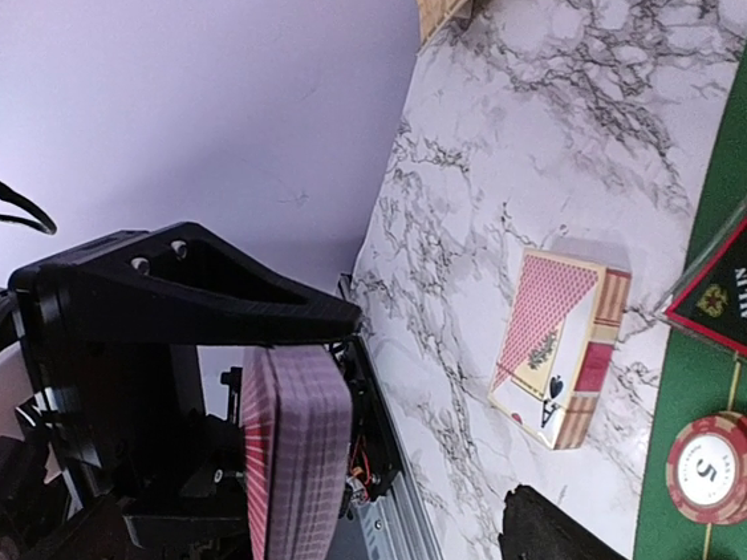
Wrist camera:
Where's the card box seen at 557,349 relative to the claw, left or right? Right
Along the direction of approach, how far does the card box seen at 557,349 lie ahead of the tips? 4.1 inches
